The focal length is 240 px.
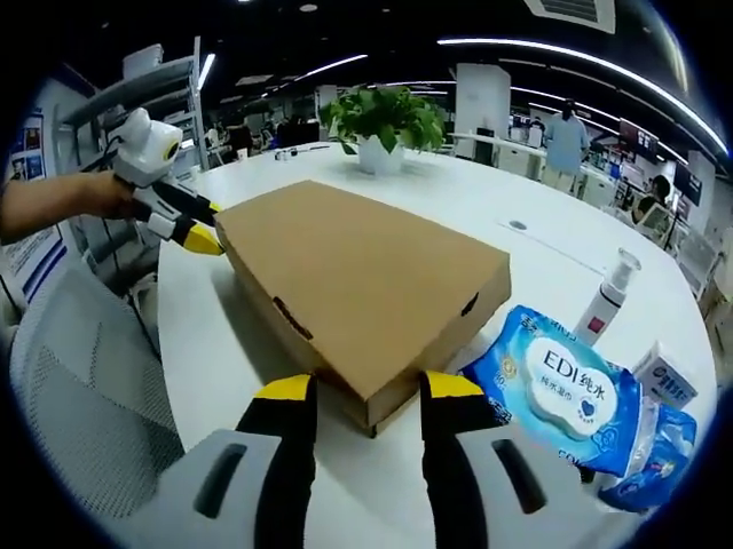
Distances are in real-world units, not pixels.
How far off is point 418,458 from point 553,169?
2.83 m

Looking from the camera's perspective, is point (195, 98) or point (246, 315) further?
point (195, 98)

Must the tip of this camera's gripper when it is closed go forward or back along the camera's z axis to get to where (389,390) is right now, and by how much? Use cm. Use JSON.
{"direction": "back", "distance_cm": 3.3}

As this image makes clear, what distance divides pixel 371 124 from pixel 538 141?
512.3 centimetres

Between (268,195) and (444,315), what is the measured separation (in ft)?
0.86

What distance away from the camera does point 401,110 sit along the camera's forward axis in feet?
1.78

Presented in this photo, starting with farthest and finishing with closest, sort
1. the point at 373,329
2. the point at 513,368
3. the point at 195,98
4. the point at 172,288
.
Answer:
the point at 195,98 → the point at 172,288 → the point at 513,368 → the point at 373,329

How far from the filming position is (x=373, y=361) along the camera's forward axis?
0.10 m

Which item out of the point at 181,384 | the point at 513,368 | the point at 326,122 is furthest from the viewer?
the point at 326,122

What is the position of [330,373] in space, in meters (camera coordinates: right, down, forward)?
(-0.017, 0.047, 0.103)

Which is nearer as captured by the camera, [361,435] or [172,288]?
[361,435]

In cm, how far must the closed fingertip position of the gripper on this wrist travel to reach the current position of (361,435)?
6.9

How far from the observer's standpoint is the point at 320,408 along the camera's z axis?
0.534ft

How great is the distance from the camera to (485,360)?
148 mm

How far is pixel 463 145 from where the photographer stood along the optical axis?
3.88m

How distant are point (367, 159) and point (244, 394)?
0.69 m

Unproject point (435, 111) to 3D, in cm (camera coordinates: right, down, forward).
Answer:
(20.1, -47.1, 58.2)

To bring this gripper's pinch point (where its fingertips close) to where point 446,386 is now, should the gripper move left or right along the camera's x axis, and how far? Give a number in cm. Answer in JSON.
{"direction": "right", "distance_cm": 2.2}

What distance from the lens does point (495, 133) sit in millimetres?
4110

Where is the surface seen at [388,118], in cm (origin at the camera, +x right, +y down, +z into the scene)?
(5.6, -40.4, 54.8)

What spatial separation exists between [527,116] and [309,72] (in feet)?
18.53

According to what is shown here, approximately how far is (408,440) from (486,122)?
5.84m

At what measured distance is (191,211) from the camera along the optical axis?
0.25 meters

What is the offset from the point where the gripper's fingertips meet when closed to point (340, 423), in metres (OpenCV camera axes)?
(-0.032, 0.059, 0.026)

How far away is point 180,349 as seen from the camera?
19.8cm

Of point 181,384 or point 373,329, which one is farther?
point 181,384

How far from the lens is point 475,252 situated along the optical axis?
0.16 m
